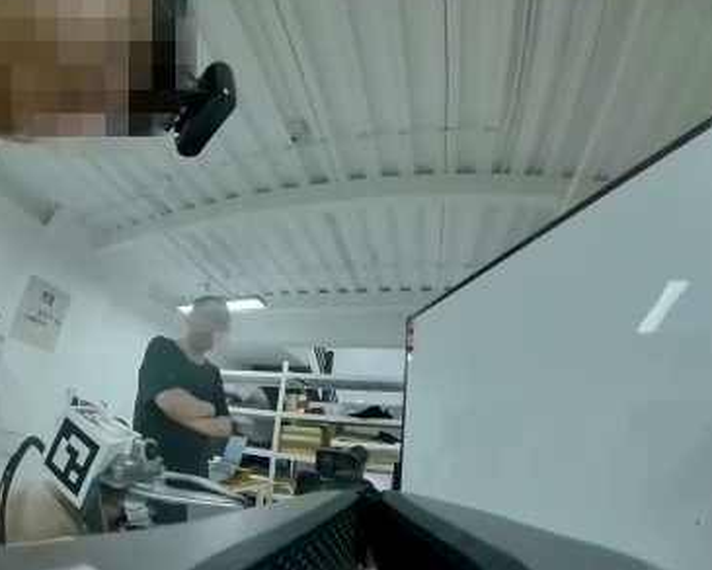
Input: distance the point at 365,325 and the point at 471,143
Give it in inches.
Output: About 97.5 in.
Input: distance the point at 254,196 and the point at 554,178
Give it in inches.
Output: About 82.4 in.
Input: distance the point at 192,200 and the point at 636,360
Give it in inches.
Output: About 109.8 in.
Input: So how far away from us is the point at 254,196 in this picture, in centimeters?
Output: About 220.4 cm.
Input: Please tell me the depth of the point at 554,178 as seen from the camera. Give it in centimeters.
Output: About 171.4 cm.
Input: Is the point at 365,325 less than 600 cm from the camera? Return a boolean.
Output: True
